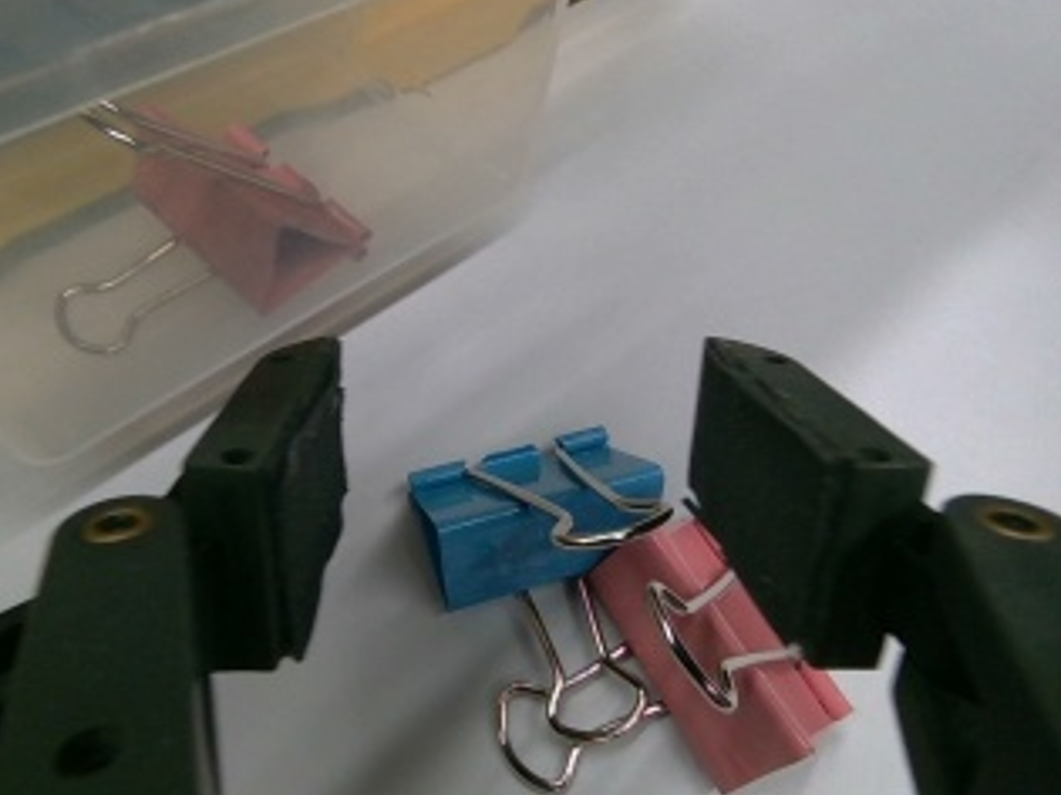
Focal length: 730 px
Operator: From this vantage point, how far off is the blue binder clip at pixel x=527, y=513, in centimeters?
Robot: 13 cm or so.
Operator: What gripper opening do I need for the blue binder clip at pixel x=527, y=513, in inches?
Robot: It measures about 1 in.
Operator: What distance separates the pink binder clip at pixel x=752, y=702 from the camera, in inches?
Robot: 4 in or so.
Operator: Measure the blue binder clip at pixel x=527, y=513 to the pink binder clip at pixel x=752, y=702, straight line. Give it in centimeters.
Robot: About 5 cm.
